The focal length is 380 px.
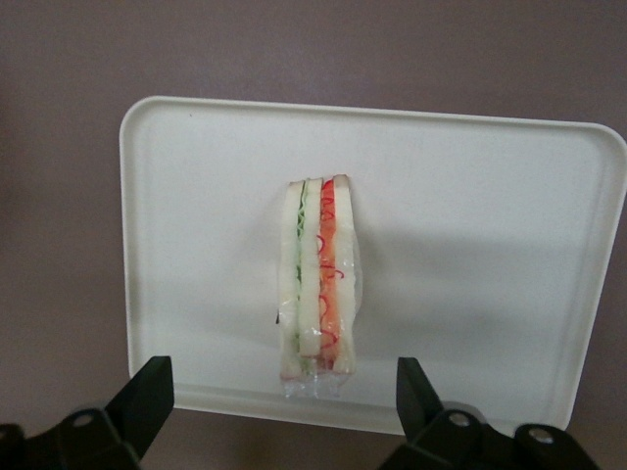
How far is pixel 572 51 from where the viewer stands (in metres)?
0.263

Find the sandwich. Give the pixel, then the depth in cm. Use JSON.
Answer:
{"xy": [319, 278], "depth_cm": 24.5}

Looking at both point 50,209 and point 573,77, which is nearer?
point 573,77

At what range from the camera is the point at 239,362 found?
0.336 m

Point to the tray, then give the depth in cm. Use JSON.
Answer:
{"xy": [469, 235], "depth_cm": 29.5}

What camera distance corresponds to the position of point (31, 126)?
30.9 centimetres

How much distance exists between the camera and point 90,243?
0.326m

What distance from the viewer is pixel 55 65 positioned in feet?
0.974

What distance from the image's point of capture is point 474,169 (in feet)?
0.933

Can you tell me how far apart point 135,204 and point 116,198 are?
0.019m

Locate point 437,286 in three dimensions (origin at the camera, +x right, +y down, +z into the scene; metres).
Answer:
(0.097, 0.037, 0.305)

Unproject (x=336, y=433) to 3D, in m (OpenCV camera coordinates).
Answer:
(0.018, 0.175, 0.343)

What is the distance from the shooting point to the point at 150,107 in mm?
296

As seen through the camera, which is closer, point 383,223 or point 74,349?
point 383,223

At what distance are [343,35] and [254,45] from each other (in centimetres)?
6.6

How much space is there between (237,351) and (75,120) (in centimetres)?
23.2

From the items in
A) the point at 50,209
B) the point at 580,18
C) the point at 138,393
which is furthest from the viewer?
the point at 50,209

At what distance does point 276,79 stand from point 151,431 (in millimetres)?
244

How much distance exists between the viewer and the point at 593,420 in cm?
31.7
